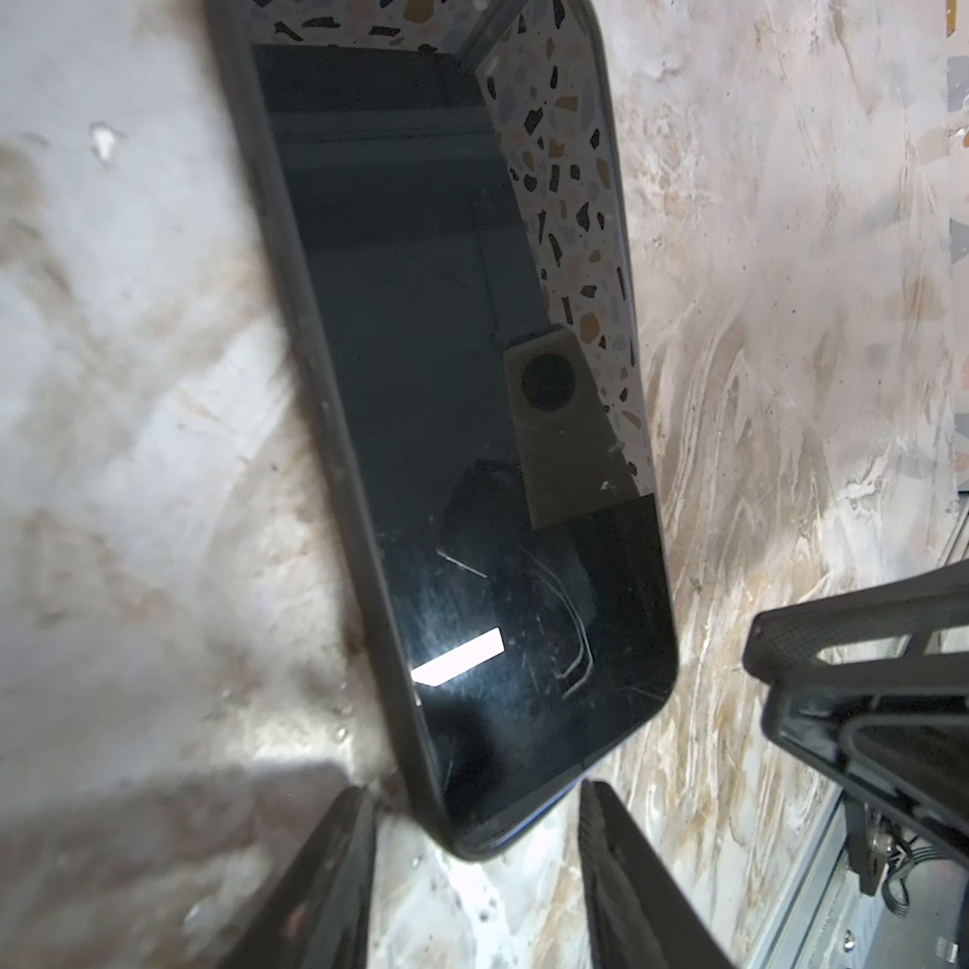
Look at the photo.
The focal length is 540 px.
> What's the lateral misalignment of the black soft-rimmed phone case at (305, 334) relative to the jaws?
1.0 inches to the left.
> Does the hand have to go higher or lower in its camera image to point at the black soft-rimmed phone case at (305, 334)?
Up.
> How far is it, along the gripper's heading, from the fingertips to the black soft-rimmed phone case at (305, 334)?
1.1 inches.
